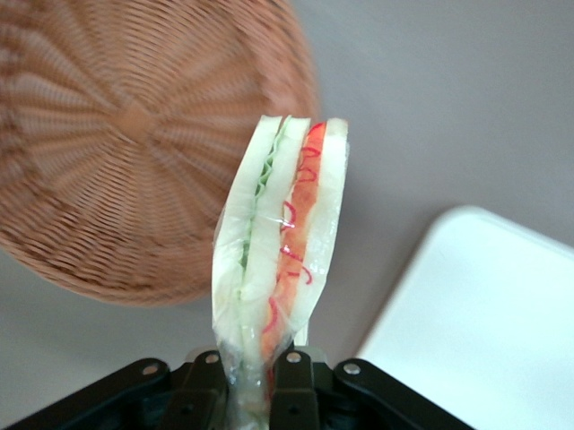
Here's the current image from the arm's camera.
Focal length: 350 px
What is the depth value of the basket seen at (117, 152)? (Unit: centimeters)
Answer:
29.7cm.
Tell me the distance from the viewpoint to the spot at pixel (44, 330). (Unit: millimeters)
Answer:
369mm.
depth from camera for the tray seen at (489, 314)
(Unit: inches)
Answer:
13.1in.
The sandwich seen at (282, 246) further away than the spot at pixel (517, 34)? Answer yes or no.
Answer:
No.
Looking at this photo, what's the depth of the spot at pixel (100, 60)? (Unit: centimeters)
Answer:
27.7cm.
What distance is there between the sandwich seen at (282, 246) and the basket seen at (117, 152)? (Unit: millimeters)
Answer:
229mm.
